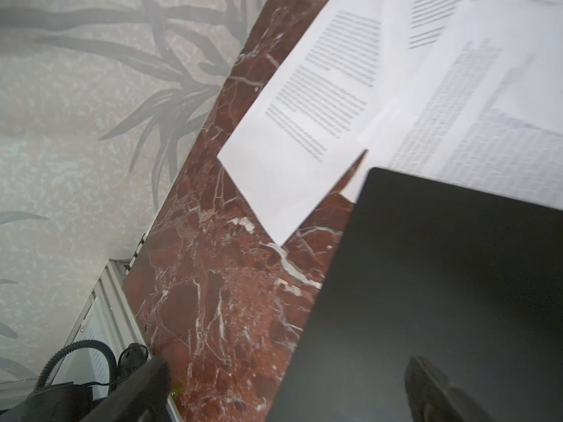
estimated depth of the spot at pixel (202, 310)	35.1 centimeters
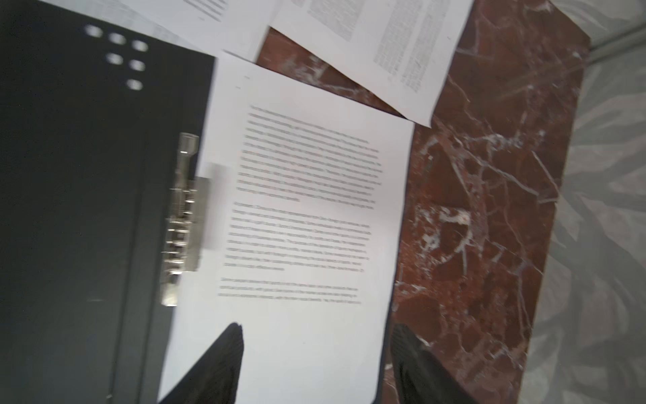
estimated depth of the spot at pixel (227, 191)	20.3 centimeters
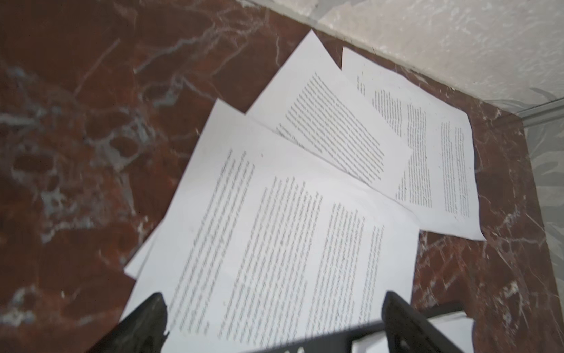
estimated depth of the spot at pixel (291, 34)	27.3 centimeters
